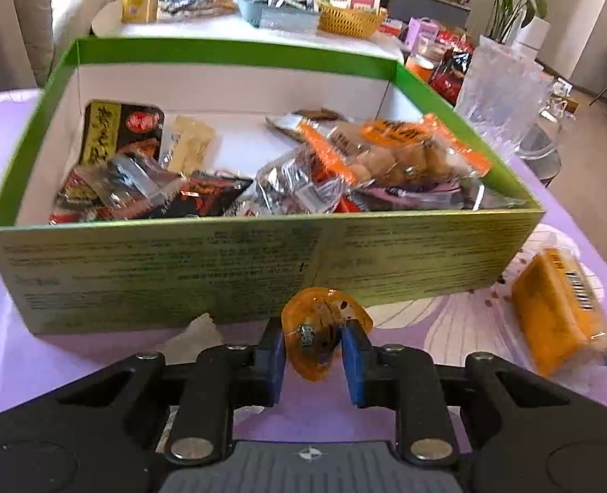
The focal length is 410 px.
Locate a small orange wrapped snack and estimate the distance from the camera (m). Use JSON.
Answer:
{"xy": [319, 321], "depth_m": 0.148}

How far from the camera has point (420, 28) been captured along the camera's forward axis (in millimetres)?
2128

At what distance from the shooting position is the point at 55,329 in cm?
16.1

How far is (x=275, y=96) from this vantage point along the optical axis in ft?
1.074

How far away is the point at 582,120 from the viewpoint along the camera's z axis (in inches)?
105.92

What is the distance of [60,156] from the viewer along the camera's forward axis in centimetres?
22.7

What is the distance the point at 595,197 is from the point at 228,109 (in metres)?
2.157

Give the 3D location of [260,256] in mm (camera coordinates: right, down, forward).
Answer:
(-17, 4, 164)

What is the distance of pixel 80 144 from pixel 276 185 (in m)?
0.160

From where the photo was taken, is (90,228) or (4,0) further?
(4,0)

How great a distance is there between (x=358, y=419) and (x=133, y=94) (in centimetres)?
27.6

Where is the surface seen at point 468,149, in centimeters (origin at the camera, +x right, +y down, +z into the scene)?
(9.7, -5.7, 22.3)

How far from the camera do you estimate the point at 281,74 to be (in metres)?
0.315

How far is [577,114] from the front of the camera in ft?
8.861

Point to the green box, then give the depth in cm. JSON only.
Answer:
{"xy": [256, 266], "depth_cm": 16.8}

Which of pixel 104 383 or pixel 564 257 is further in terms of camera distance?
pixel 564 257

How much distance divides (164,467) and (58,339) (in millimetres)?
139

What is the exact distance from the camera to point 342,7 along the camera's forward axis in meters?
0.860
